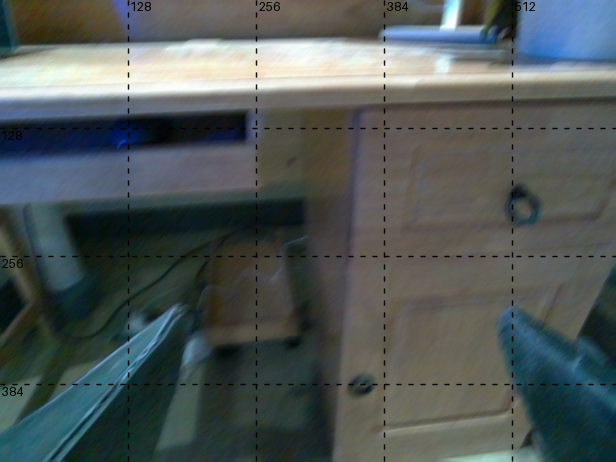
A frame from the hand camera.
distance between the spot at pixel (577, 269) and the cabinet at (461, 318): 17.6cm
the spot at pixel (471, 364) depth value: 64.1cm
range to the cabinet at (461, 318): 57.4cm
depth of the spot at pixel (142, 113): 35.3cm
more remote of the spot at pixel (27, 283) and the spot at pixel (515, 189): the spot at pixel (27, 283)
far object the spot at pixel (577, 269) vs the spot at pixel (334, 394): the spot at pixel (334, 394)
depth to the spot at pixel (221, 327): 115.3cm
